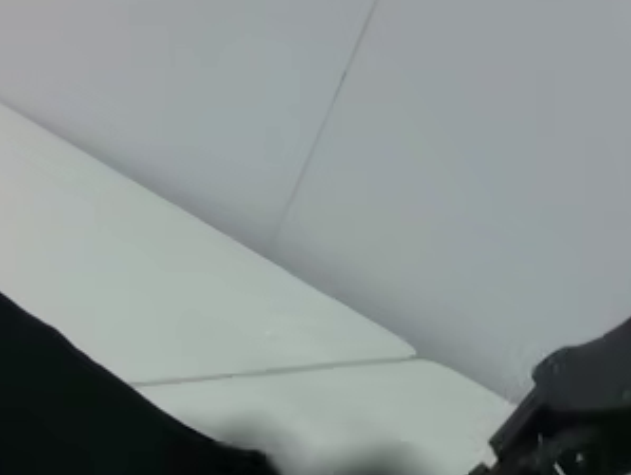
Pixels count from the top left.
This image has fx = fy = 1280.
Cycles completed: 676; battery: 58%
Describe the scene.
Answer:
The view is mostly plain, pale grey and off-white panels that meet along a diagonal edge, with thin seam lines running across them. Dark, partly blurred shapes poke in at the lower corners. No loose objects are visible on the surfaces.
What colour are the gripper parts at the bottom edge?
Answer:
They are black.
So how far away from us is the spot at (330, 34) in this picture? [mm] Digits only.
Answer:
1050
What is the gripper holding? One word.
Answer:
Nothing
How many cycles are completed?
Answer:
676 cycles have been completed.
